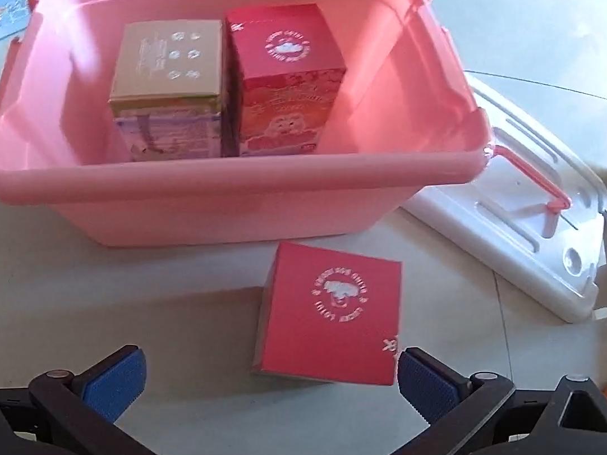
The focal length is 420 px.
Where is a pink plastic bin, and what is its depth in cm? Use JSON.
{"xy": [406, 126], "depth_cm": 27.8}
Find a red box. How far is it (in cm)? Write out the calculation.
Pixel: (328, 323)
Opposite edges: (323, 380), (338, 251)
Span in pixels = √((338 - 323)² + (380 - 251)²) = 130 px
Real span ≈ 6.9 cm
Distance from the camera = focal length · real span / span in pixels = 420 · 6.9 / 130 = 22.3 cm
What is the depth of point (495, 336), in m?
0.34
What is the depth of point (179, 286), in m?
0.32
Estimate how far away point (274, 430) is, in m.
0.30
